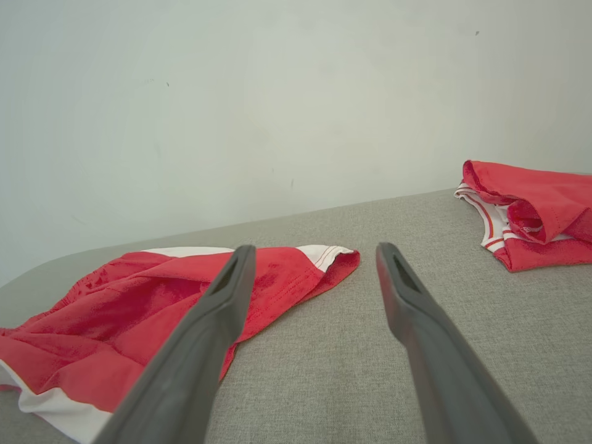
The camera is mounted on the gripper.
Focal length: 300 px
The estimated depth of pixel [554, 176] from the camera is 12 inches.
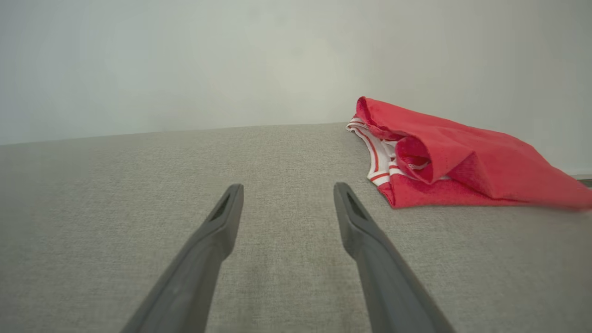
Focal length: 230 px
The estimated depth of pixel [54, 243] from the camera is 7 inches.
